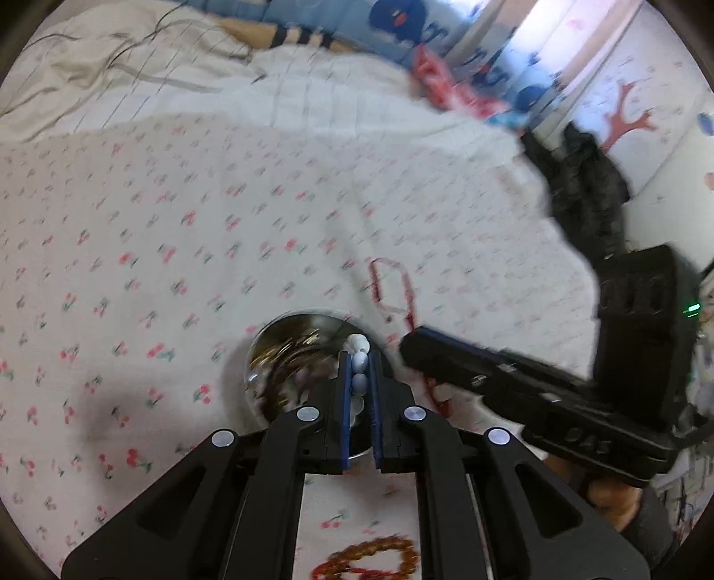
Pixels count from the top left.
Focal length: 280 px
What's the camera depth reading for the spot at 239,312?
Around 19.8cm.
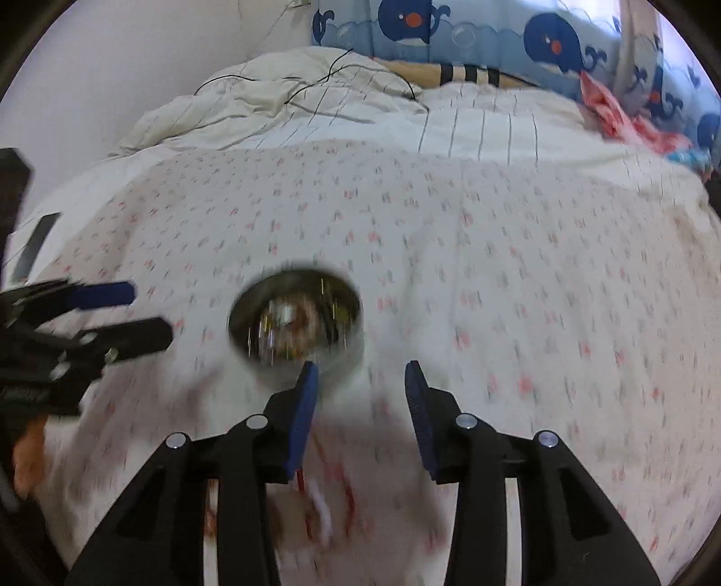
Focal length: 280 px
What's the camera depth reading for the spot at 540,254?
Around 25.0cm.
